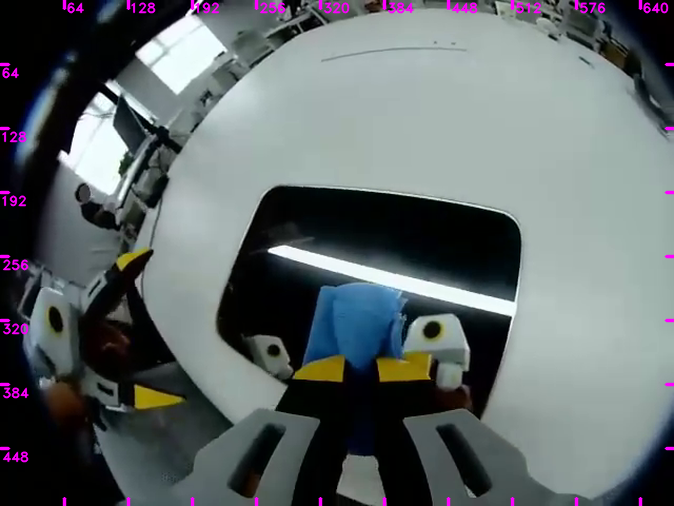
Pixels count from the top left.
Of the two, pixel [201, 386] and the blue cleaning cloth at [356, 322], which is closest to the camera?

The closer one is the blue cleaning cloth at [356, 322].

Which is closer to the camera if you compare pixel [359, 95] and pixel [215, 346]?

Pixel [215, 346] is closest.

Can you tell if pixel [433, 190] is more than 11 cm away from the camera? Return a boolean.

true

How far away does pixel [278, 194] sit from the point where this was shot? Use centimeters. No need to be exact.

The depth is 20 cm.

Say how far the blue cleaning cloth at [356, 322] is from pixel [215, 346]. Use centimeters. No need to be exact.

Somewhere around 17 cm.

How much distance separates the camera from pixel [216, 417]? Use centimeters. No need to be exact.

I'd estimate 15 cm.

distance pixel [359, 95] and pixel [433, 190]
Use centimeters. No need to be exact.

I get 18 cm.

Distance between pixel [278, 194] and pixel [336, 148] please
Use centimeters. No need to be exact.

About 8 cm, straight-line.

